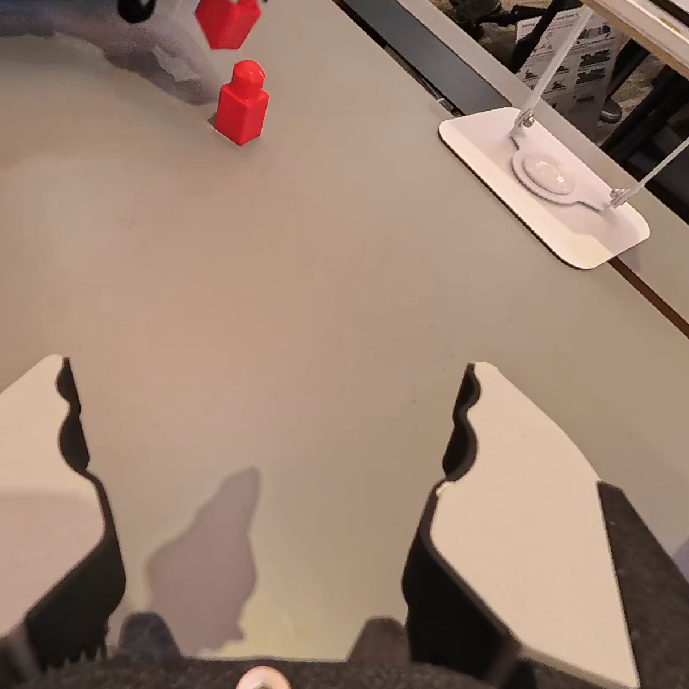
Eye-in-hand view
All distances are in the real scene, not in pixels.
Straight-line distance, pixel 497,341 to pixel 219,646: 31 cm.
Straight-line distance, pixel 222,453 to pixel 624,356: 37 cm.
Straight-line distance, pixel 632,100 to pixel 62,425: 360 cm.
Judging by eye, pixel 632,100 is 302 cm from the camera.
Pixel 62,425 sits 8 cm from the camera.
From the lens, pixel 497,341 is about 41 cm away.
